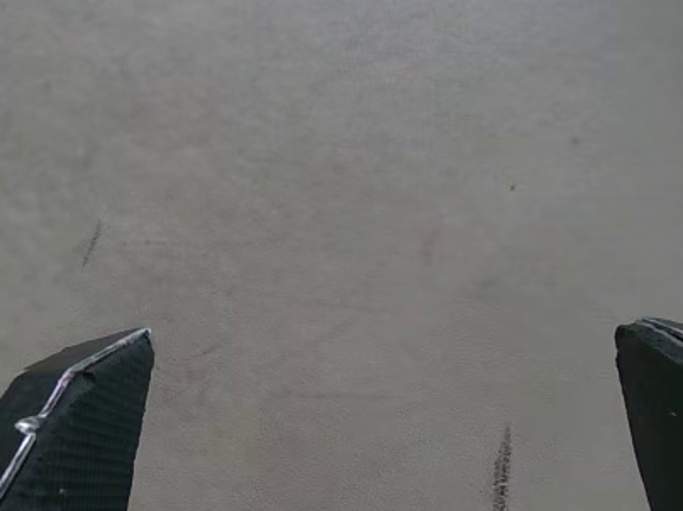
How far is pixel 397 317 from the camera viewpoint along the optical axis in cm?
14.4

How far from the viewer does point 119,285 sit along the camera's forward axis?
0.468ft

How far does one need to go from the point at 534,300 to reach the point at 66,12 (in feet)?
0.460

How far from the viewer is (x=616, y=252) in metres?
0.153

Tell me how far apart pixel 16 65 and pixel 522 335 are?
14.0cm

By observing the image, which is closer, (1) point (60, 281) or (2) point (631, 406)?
(2) point (631, 406)

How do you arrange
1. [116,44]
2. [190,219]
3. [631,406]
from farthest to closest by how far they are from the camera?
[116,44], [190,219], [631,406]

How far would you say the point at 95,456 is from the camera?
7.8 cm

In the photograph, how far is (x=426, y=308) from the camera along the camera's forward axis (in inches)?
5.71

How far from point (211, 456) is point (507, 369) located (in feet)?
0.207

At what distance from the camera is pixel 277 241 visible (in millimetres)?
150

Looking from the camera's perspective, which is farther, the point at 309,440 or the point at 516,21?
the point at 516,21

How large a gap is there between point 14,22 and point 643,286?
16.9 cm

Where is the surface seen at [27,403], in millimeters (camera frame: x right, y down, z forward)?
(-34, 16, 71)

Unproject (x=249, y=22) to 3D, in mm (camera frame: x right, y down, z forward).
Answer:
(-24, -62, 178)

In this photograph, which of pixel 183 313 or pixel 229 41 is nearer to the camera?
pixel 183 313

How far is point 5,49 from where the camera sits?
170mm

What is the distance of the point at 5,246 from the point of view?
14.5 centimetres

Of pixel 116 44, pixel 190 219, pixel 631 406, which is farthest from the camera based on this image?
pixel 116 44

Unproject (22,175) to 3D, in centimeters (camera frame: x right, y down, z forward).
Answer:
(-7.4, -1.9, 15.4)

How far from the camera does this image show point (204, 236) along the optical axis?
0.149 metres

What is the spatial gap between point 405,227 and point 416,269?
1.1 centimetres

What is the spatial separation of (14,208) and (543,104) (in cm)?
13.1
